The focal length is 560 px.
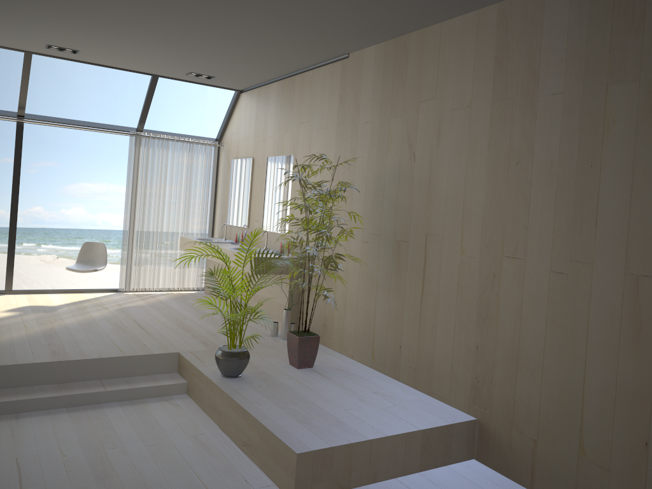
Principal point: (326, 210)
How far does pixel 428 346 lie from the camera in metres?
4.13

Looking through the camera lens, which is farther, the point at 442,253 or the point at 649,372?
the point at 442,253

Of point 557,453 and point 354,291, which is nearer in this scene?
point 557,453

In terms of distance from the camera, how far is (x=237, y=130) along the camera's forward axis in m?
7.45

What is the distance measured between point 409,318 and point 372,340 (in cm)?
52

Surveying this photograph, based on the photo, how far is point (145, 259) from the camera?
7.41 m

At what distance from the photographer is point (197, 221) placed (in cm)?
775

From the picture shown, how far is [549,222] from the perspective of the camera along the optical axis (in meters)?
3.32

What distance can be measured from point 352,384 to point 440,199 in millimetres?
1529

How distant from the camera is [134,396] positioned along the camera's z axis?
4297mm

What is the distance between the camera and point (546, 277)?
3317 mm

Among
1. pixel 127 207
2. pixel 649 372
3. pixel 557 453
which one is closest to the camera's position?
pixel 649 372

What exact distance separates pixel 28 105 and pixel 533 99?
621 inches

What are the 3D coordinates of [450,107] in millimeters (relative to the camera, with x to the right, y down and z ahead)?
(902, -749, 4085)

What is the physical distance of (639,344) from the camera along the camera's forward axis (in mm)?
2835

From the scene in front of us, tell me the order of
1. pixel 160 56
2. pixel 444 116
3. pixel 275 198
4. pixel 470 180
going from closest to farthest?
pixel 470 180 → pixel 444 116 → pixel 160 56 → pixel 275 198

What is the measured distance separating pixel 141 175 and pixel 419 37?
14.3 ft

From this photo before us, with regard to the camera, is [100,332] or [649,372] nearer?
[649,372]

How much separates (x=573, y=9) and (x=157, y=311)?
506 centimetres

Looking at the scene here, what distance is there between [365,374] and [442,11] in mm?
2813

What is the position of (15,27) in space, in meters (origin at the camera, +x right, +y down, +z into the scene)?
(-2.86, -1.69, 5.20)

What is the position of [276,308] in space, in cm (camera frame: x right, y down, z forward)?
(-52, 103, 592)

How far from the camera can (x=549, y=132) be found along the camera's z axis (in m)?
3.36
